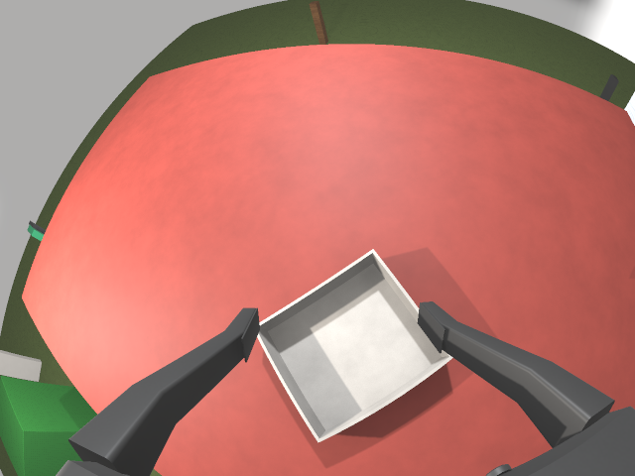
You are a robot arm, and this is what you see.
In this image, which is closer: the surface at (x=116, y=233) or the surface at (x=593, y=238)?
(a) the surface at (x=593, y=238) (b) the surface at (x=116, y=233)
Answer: (a)
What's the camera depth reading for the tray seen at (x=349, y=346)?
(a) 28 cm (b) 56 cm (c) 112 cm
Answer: (a)
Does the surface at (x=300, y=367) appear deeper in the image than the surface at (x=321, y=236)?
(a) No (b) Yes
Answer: (a)
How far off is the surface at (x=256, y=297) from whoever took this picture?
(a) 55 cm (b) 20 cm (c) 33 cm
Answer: (c)
